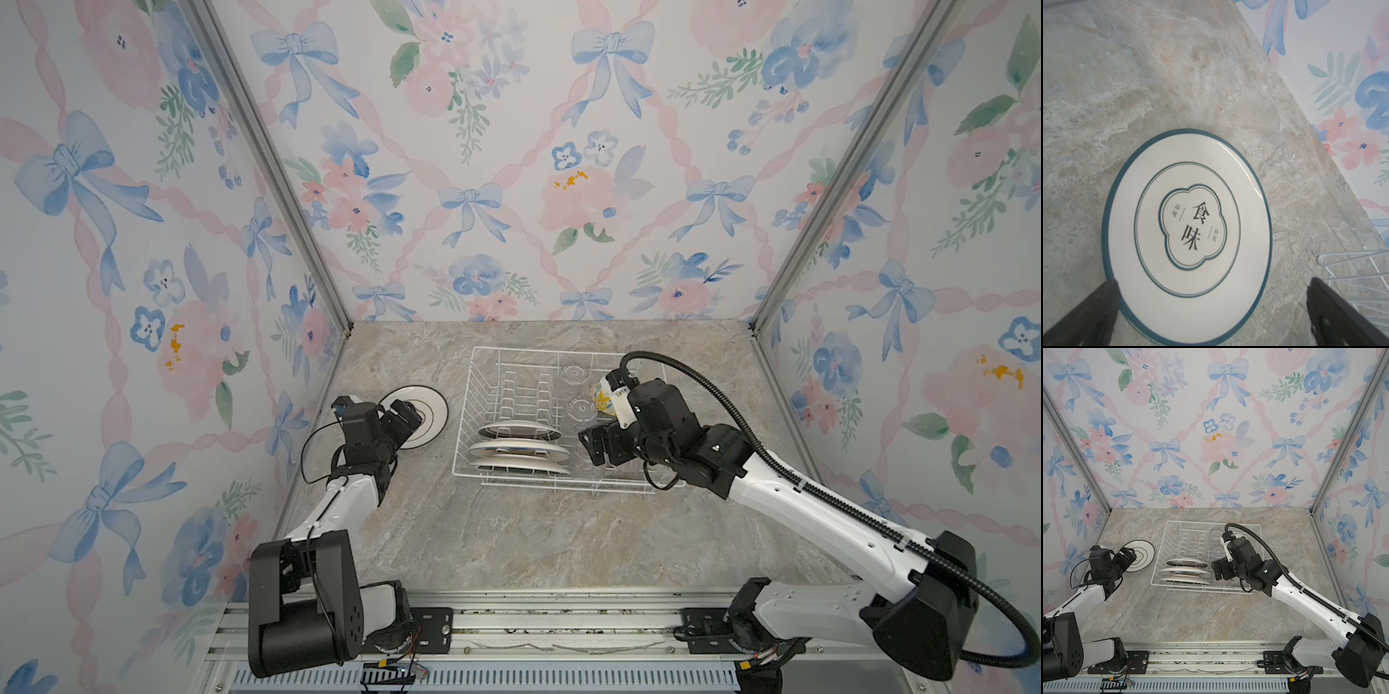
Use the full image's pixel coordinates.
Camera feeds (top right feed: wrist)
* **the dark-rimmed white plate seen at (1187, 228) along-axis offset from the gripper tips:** 0.09 m.
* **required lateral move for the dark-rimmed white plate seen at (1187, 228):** Left.
